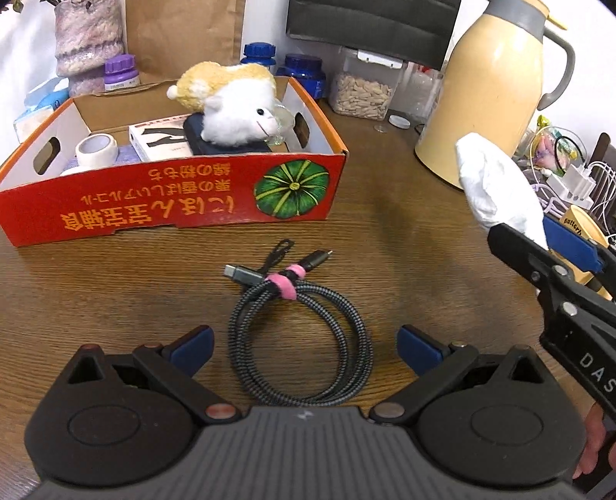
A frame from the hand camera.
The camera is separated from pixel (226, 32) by 34.1 cm.
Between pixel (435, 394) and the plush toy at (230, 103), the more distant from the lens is the plush toy at (230, 103).
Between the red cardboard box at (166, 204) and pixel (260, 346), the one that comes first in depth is pixel (260, 346).
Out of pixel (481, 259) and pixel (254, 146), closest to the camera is pixel (254, 146).
